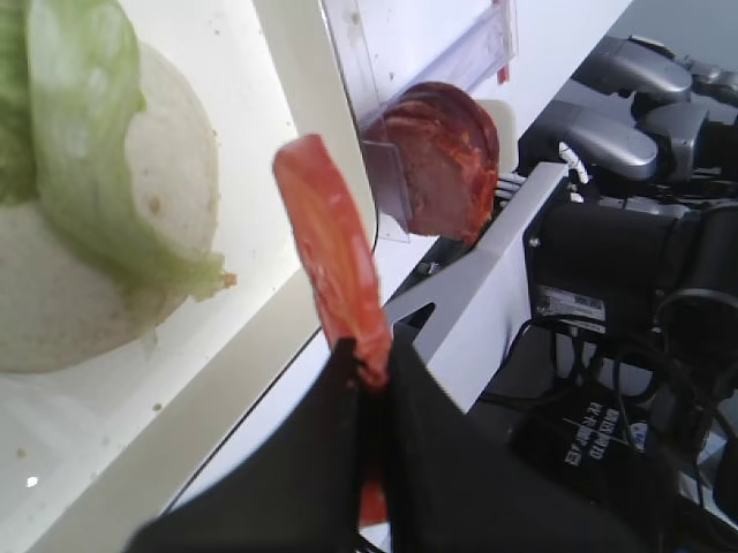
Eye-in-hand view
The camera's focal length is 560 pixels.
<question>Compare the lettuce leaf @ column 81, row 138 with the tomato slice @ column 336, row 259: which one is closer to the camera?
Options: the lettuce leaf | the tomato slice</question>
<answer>the tomato slice</answer>
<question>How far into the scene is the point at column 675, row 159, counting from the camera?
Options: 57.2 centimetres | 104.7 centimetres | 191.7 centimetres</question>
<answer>104.7 centimetres</answer>
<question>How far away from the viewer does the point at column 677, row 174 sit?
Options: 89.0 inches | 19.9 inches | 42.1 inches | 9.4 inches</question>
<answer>42.1 inches</answer>
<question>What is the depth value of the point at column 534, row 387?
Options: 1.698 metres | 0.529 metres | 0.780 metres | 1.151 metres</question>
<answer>0.529 metres</answer>
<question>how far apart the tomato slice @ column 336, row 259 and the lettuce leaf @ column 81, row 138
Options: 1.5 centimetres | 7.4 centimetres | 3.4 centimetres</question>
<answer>7.4 centimetres</answer>
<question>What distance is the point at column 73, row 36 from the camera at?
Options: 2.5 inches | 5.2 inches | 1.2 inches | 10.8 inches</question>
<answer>5.2 inches</answer>
